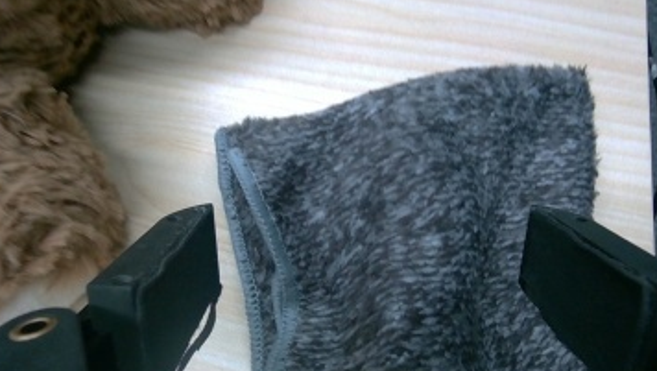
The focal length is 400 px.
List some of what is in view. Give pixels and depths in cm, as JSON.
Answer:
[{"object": "folded grey fleece cloth", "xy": [423, 255], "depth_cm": 10.7}]

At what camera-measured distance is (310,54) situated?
0.613 ft

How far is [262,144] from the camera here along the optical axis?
15.6 centimetres

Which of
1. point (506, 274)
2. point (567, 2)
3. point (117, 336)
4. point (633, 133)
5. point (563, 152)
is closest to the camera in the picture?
point (117, 336)

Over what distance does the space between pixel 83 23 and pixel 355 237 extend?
0.488 ft

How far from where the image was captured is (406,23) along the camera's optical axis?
7.54 inches

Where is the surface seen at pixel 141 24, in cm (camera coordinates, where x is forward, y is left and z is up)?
(19.5, 9.0, 7.7)

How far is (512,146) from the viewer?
0.144 meters

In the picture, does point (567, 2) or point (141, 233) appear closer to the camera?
point (141, 233)

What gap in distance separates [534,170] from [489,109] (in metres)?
0.029

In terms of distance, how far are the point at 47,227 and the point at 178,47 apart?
3.99 inches

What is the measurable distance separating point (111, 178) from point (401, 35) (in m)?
0.142

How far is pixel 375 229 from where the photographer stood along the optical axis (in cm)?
11.9

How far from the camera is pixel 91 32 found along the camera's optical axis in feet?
0.590

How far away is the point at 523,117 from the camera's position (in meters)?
0.144

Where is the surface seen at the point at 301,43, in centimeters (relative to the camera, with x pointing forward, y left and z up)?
(18.9, 1.2, 6.6)

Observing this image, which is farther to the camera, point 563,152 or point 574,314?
point 563,152

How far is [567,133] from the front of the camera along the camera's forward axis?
0.149 meters
